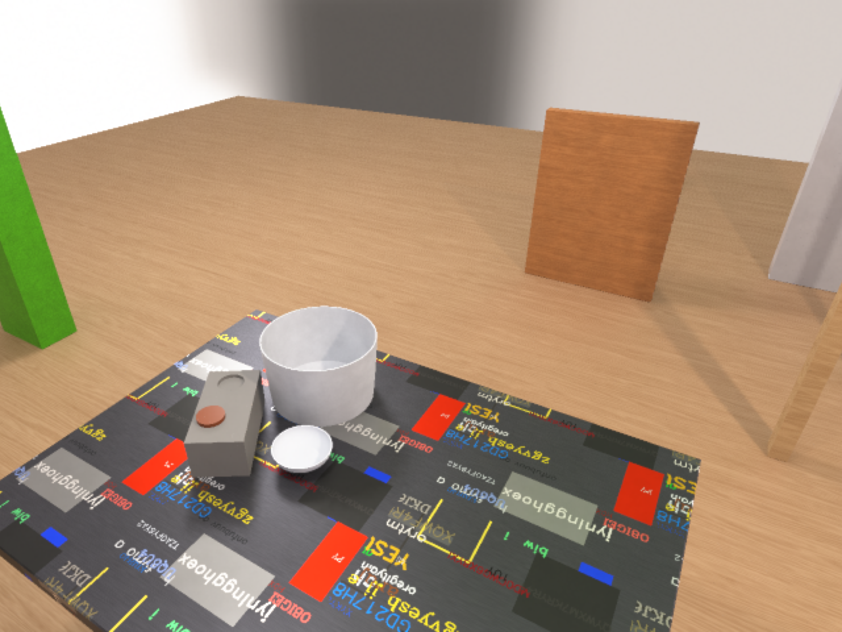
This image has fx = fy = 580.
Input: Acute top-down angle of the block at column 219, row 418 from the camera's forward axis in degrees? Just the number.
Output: 6
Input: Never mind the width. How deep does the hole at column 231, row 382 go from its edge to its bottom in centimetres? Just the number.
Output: 0.6
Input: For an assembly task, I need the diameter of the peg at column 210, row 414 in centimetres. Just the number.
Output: 4.2
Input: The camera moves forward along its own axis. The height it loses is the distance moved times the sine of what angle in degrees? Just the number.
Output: 31
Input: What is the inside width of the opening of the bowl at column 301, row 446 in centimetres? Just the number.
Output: 8.5
